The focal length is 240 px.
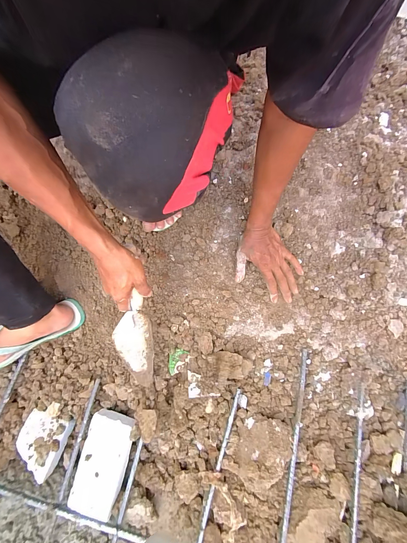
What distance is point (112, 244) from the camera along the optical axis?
35.7 centimetres

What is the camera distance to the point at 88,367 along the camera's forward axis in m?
0.590

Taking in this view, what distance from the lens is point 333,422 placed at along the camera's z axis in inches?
21.84

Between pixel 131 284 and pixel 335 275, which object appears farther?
pixel 335 275

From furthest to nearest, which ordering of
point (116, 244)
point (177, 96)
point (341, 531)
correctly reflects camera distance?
1. point (341, 531)
2. point (116, 244)
3. point (177, 96)

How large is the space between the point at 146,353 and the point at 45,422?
296 mm

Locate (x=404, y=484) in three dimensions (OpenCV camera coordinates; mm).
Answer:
(428, 451, 513)

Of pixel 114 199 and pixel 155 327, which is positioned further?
pixel 155 327

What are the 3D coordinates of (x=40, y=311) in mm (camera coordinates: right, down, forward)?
(-353, 86, 525)

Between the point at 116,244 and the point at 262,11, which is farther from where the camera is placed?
the point at 116,244

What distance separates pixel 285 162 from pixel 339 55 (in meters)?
0.161

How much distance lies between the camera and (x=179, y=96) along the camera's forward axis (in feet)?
0.535

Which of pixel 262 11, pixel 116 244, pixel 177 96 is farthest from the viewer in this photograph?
pixel 116 244

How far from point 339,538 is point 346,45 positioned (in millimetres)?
808

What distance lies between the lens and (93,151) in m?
0.166

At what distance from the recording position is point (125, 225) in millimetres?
567

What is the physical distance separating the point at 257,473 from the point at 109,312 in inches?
18.32

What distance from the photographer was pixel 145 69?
0.155m

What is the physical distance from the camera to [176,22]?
204 mm

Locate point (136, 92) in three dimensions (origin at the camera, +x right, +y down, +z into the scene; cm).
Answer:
(-4.2, -11.3, 15.2)

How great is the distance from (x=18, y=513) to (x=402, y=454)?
2.762ft

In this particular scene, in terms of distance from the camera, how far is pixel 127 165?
0.170m

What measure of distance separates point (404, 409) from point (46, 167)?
87.2 centimetres
